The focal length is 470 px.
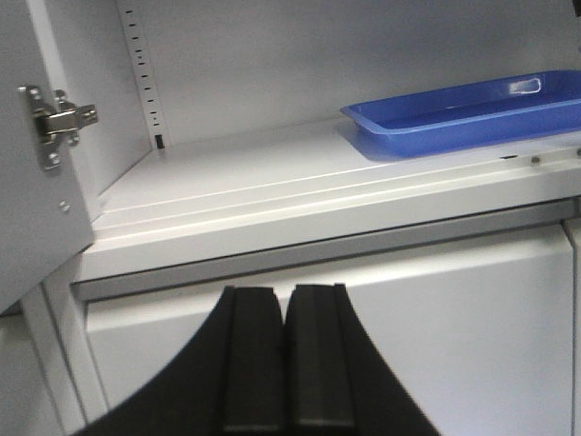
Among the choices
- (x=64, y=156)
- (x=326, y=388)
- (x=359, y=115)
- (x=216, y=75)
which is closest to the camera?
(x=326, y=388)

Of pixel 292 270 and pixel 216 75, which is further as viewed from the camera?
pixel 216 75

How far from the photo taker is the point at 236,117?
797mm

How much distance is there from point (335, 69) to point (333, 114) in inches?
2.99

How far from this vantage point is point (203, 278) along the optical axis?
1.320 feet

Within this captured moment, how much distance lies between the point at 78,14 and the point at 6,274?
1.289ft

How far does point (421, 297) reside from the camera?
415mm

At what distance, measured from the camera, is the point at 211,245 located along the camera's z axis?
389 mm

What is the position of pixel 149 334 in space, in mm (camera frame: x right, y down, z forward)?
(-121, 100, 409)

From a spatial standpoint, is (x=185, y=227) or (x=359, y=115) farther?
(x=359, y=115)

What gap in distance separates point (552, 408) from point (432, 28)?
59.2 cm

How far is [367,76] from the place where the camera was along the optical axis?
795mm

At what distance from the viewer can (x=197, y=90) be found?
778mm

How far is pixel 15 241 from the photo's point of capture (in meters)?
0.290

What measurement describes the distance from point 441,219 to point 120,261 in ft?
0.889

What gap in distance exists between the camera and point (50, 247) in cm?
33.3

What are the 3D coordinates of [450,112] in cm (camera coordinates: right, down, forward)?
(22.4, -14.8, 66.1)

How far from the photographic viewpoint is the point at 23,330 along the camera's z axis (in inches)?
15.90

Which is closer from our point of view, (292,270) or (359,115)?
(292,270)

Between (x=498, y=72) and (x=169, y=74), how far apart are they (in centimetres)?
55.8

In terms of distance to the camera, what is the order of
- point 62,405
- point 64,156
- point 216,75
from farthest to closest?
point 216,75, point 62,405, point 64,156

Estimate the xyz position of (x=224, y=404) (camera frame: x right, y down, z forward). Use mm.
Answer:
(-10, 28, 73)

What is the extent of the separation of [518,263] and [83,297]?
0.369 meters
